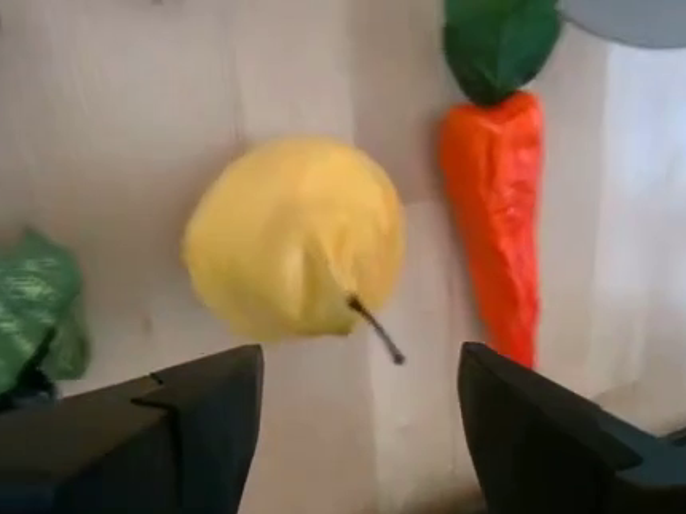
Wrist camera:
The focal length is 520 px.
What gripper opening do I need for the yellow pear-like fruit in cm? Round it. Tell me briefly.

The true width of the yellow pear-like fruit is 8 cm.

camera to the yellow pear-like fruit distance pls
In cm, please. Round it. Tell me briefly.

The range from the camera to the yellow pear-like fruit is 15 cm.

